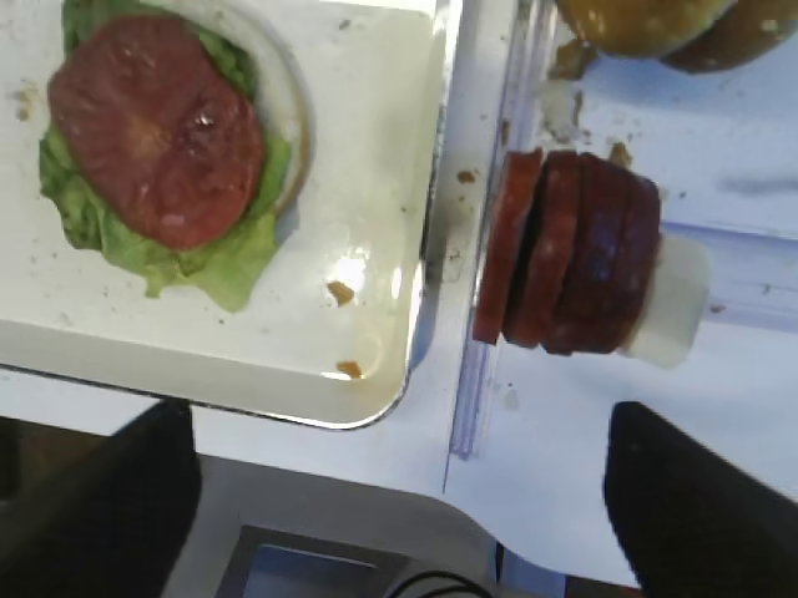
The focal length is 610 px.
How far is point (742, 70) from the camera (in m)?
0.21
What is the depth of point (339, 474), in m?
0.27
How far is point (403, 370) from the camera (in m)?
0.23
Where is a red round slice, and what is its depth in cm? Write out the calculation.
Position in the image: (165, 140)
Endpoints: (86, 41), (234, 222)
Apparent size = sqrt((234 - 86)^2 + (222 - 41)^2) = 234 px
True size ≈ 8.0 cm
Depth = focal length * true size / apparent size = 610 * 8.0 / 234 = 20.9 cm
